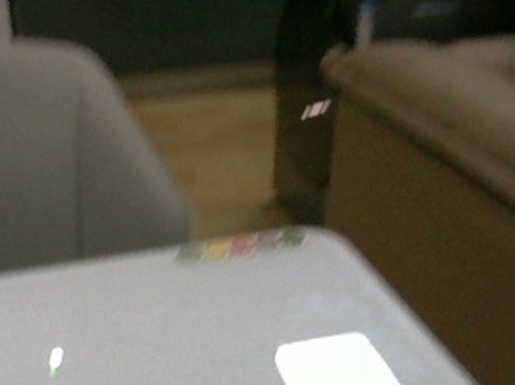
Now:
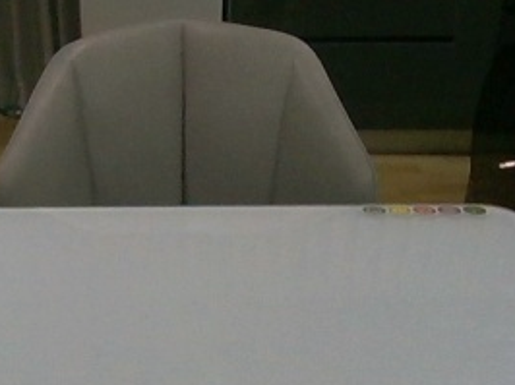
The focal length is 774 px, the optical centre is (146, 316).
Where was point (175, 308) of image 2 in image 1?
out of view
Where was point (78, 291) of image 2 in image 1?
out of view
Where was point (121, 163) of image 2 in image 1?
out of view
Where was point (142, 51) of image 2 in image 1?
out of view
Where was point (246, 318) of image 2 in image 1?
out of view
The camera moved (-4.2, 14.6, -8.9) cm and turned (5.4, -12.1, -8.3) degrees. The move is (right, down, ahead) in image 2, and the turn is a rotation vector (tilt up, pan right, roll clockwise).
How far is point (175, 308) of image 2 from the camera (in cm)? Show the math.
Same point in image 1: out of view, so can't triangulate
Depth by eye ≈ 69.4 cm
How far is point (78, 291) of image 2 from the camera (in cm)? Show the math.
Same point in image 1: out of view, so can't triangulate
Depth by eye ≈ 72.7 cm
